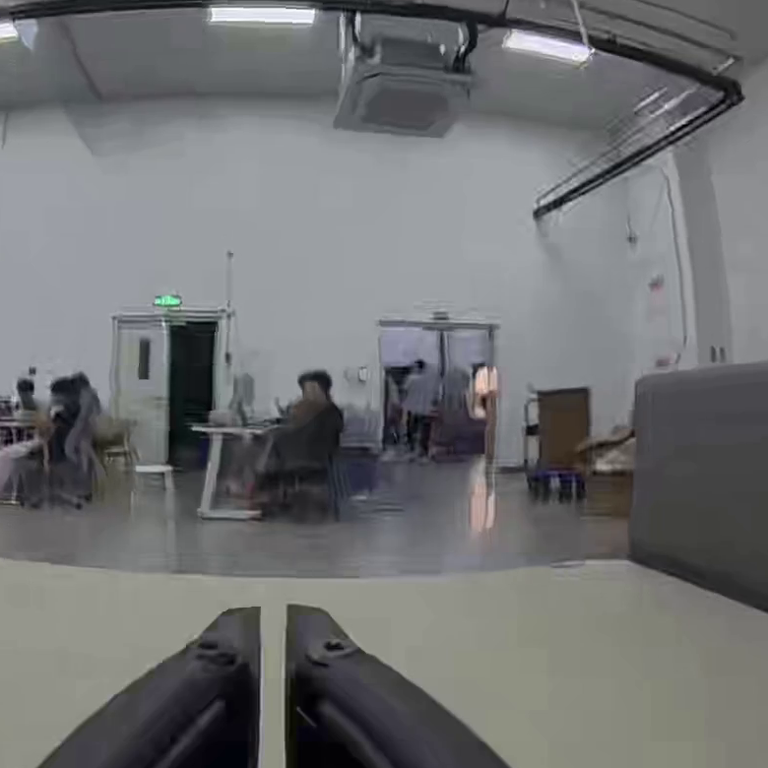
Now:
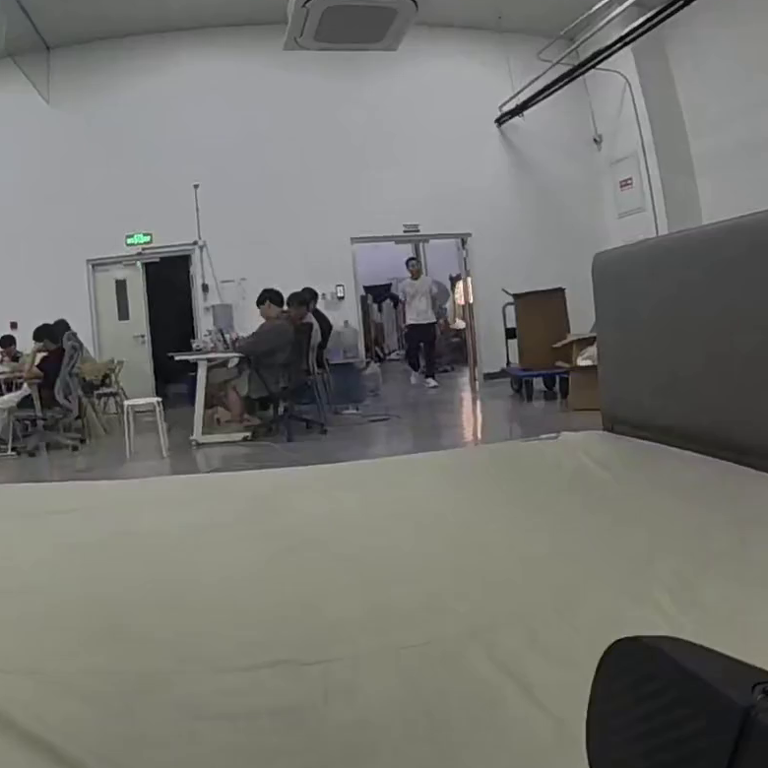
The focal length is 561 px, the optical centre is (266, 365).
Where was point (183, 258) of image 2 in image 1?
[210, 325]
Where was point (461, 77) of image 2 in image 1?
[502, 166]
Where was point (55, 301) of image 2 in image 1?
[75, 352]
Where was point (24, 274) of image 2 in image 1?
[48, 321]
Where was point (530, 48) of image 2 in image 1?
[573, 142]
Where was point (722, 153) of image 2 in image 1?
[755, 257]
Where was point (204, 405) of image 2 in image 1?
[215, 478]
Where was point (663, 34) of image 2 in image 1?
[705, 135]
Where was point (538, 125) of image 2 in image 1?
[574, 220]
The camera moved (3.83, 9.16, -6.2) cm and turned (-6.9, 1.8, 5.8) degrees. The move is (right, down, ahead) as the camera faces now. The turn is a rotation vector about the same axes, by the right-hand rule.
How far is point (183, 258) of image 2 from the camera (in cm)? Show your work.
In image 1: (210, 325)
Lens distortion: small
Without the rotation = (210, 325) rotated by (6.9, -1.8, -5.8) degrees = (184, 263)
Shift in y = 263 - 258 = 5 px, too small to triangulate
Depth by eye ≈ 721.8 cm
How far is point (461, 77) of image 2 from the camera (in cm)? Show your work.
In image 1: (502, 166)
Lens distortion: too large to triangulate
Depth by eye ≈ 723.2 cm
